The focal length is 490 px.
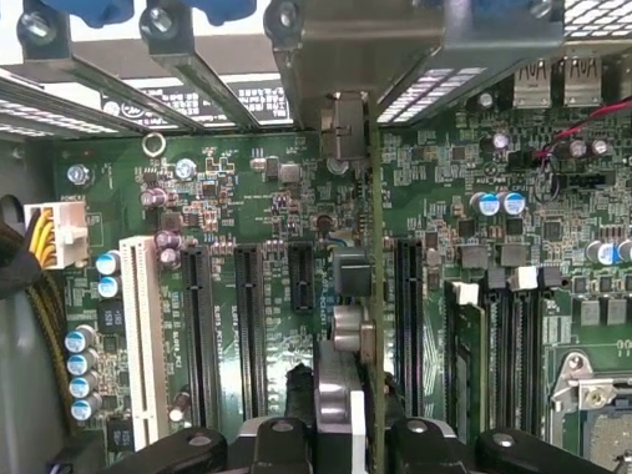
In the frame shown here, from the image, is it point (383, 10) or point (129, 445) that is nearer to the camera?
point (383, 10)

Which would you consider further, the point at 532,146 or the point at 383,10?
the point at 532,146

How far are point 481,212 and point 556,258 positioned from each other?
1.50 inches

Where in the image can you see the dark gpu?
(375, 302)

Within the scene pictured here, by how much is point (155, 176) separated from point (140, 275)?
0.038m

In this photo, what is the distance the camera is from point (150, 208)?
0.620ft

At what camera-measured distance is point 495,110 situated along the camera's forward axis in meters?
0.185

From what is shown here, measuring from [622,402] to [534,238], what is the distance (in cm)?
7.5

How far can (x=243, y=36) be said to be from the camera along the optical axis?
0.080 meters

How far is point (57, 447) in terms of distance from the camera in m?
0.194

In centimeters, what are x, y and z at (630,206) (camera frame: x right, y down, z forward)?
(12.2, -1.2, 19.0)

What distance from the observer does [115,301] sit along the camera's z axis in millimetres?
189

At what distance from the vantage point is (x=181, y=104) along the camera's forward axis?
0.130 meters

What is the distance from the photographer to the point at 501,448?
95 millimetres

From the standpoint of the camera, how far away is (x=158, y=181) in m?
0.188

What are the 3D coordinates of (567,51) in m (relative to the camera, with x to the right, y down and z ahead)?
(0.083, -0.061, 0.160)

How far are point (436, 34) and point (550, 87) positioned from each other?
0.119 metres
